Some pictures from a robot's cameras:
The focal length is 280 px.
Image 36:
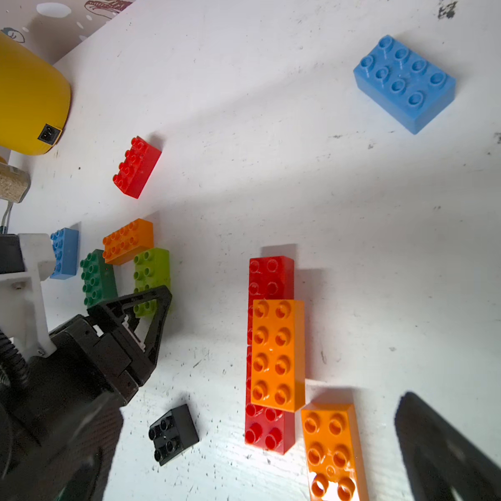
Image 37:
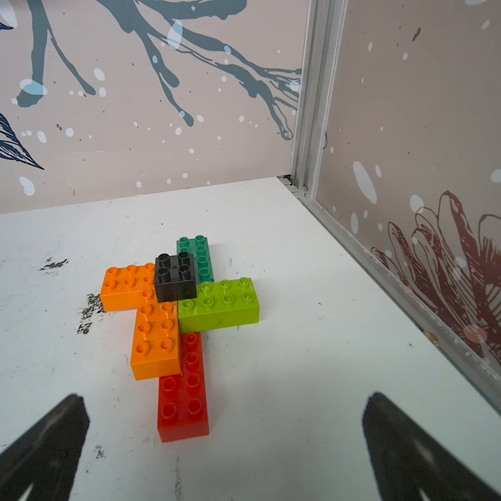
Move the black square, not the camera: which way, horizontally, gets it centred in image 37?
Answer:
right
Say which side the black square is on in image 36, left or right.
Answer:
left
